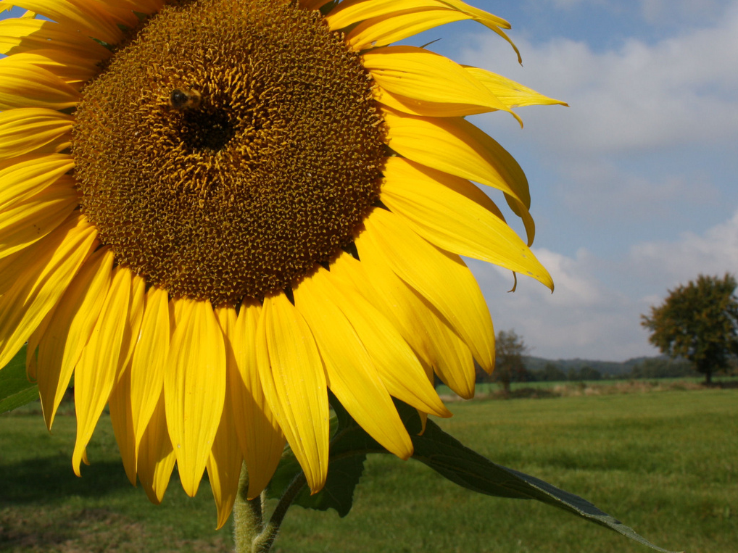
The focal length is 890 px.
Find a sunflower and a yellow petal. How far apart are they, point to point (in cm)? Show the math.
Sunflower: at (229, 181), depth ≈ 39.5 cm
Yellow petal: at (225, 437), depth ≈ 36.5 cm
Offset across the image ≈ 10.4 cm
Depth offset = 39.5 - 36.5 = 3.0 cm
Straight-line distance = sqrt(offset across the image^2 + depth offset^2) = sqrt(10.4^2 + 3.0^2) = 10.8 cm
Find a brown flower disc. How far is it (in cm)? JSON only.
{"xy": [229, 148], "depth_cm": 39.8}
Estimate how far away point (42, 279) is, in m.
0.39
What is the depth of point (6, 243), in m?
0.39
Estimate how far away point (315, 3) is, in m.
0.40
